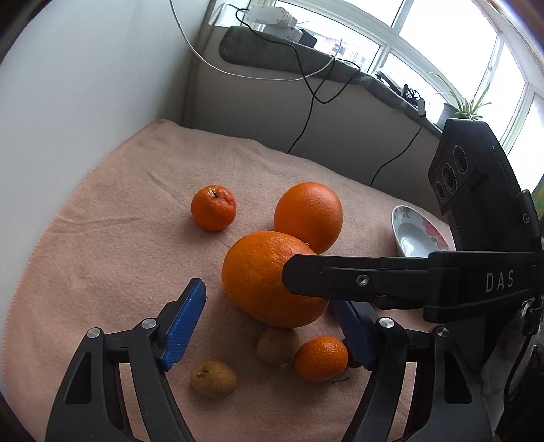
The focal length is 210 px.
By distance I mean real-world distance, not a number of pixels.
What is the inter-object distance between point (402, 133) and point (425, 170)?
154 mm

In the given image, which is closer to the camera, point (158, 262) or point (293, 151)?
point (158, 262)

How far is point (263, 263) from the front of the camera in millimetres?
111

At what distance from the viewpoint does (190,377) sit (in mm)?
95

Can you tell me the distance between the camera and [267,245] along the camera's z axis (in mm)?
117

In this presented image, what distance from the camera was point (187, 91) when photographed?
0.372 meters

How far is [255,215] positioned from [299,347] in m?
0.137

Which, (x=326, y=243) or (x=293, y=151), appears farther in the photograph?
(x=293, y=151)

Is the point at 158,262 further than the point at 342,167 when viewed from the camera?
No

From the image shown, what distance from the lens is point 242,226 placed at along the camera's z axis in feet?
0.663

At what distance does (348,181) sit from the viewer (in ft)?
1.121

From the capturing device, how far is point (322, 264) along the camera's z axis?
86 millimetres

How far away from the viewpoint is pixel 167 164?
8.85 inches

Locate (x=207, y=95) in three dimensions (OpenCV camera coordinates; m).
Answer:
(-0.133, -0.286, 0.381)

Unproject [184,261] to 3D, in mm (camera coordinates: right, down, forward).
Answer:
(-67, 29, 157)

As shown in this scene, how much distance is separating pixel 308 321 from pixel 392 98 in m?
0.497

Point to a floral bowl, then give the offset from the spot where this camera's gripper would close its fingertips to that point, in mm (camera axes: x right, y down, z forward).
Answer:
(413, 234), offset (244, -21, 158)

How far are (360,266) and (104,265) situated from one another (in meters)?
0.173
